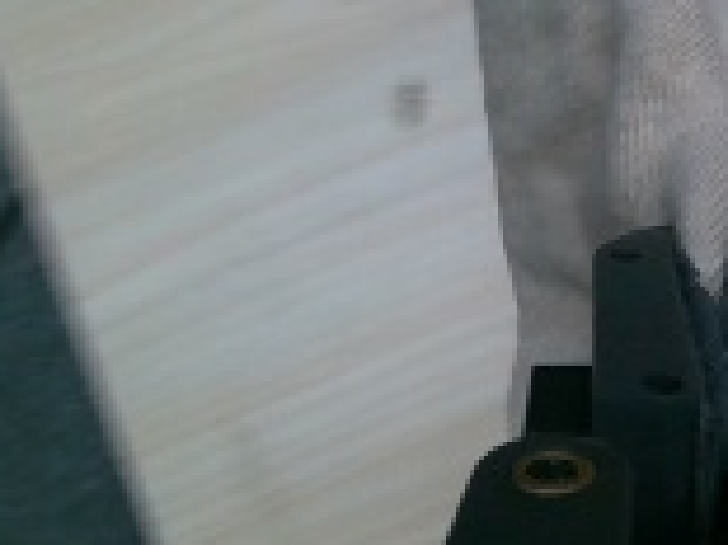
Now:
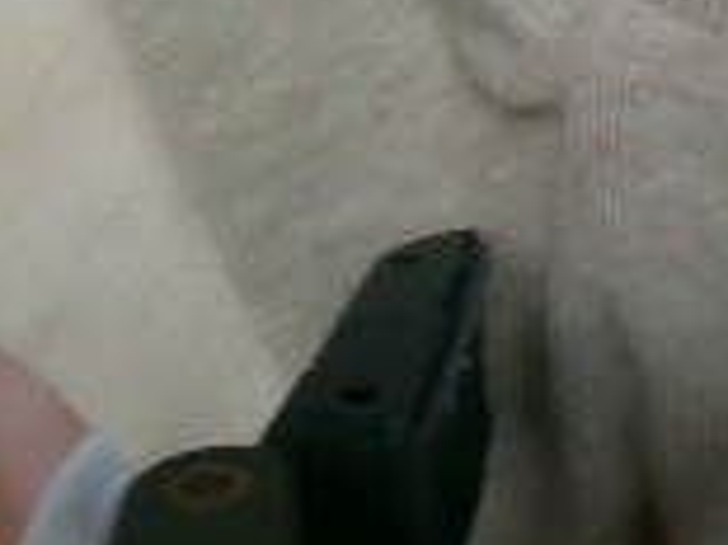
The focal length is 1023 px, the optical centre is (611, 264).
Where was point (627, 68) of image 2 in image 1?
out of view
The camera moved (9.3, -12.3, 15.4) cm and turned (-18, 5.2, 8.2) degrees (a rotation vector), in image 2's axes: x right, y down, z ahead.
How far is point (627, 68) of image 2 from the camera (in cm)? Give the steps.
Same point in image 1: out of view, so can't triangulate
Depth ≈ 8.7 cm
